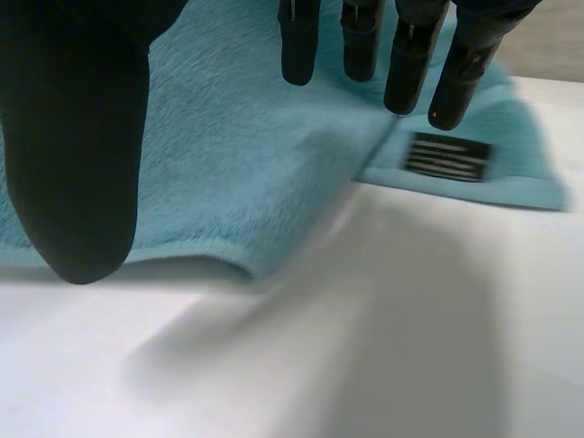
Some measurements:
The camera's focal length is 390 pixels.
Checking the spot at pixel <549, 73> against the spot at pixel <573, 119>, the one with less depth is the spot at pixel <573, 119>.
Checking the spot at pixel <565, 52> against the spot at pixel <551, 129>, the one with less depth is the spot at pixel <551, 129>.
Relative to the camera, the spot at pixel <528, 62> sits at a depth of 53 cm.
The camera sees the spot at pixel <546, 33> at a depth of 51 cm.
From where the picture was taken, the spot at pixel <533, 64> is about 53 cm away.
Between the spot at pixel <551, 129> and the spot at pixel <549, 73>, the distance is 19 cm.
